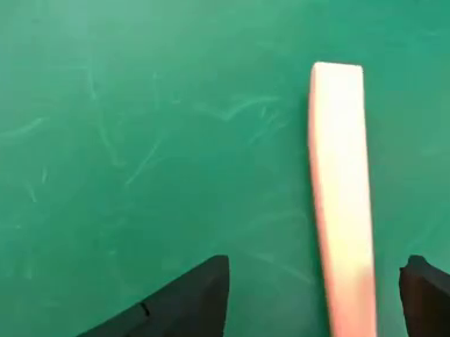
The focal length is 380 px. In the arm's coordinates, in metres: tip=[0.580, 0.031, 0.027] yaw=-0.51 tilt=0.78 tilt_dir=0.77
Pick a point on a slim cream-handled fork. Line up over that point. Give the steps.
Slim cream-handled fork: pixel (343, 219)
Where the gripper would land: (293, 284)
Offset right in the picture ≈ 0.011 m
Offset up in the picture ≈ 0.019 m
Picture right, in the arm's axes = (cos(yaw), sin(yaw)) = (cos(-0.51), sin(-0.51)) = (0.873, -0.488)
Picture up, in the arm's axes = (-sin(yaw), cos(yaw)) = (0.488, 0.873)
Move = offset right × picture right + offset up × picture up = 0.011 × (0.873, -0.488) + 0.019 × (0.488, 0.873) = (0.019, 0.011) m
Target = tip + move = (0.580, 0.031) + (0.019, 0.011) = (0.599, 0.042) m
Distance to move = √(0.019² + 0.011²) = 0.022 m
Already lined up (within 0.02 m)? 0.022 ≥ 0.02, so no
